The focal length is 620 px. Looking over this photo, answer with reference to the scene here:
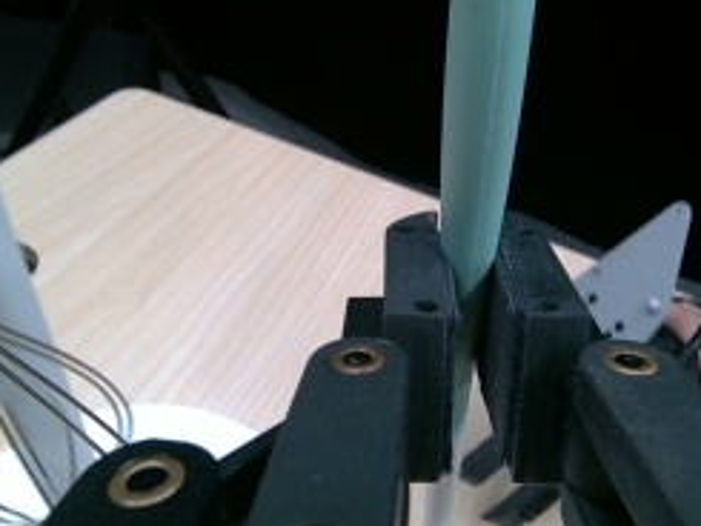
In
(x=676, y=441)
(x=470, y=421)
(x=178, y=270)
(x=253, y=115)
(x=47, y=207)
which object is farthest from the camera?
(x=253, y=115)

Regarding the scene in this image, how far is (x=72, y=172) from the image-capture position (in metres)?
0.55

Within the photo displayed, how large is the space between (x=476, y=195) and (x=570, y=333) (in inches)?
0.93

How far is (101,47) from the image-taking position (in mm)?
1110

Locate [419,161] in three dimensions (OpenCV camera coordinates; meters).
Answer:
(0.169, -0.245, 1.497)

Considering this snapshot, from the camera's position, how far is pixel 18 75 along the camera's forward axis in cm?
98.4

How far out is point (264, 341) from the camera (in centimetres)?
44.6

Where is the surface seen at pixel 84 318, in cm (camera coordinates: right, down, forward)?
(-18.0, 3.8, 44.6)

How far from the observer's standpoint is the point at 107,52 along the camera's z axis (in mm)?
1104

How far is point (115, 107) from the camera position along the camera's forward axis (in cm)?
62.8

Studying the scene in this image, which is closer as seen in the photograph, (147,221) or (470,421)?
(470,421)

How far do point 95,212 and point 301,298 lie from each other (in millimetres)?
184

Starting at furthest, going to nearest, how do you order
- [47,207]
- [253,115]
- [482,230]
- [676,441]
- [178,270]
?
[253,115] > [47,207] > [178,270] > [482,230] > [676,441]

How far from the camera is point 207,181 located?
56.5cm

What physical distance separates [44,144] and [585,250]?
3.859 feet

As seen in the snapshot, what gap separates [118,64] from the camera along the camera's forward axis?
109.2cm

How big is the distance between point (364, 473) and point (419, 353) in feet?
0.09

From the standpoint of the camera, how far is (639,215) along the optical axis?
4.326 feet

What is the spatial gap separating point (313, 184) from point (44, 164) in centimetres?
22.5

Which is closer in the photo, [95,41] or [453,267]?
[453,267]

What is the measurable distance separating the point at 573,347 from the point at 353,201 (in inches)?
19.45

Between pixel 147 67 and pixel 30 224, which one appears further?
pixel 147 67

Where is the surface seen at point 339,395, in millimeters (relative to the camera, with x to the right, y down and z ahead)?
(-1, 15, 70)
